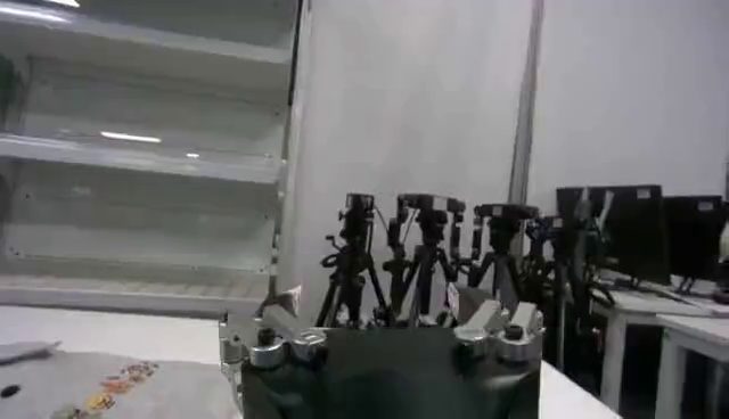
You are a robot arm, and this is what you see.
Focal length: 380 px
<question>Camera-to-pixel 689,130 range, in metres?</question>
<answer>Approx. 2.01 meters</answer>
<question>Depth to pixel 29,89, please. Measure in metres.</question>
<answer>Approx. 1.30 meters</answer>
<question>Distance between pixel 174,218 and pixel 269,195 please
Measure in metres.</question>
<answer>Approx. 0.34 meters</answer>
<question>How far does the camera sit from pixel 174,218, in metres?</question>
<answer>Approx. 1.35 meters</answer>
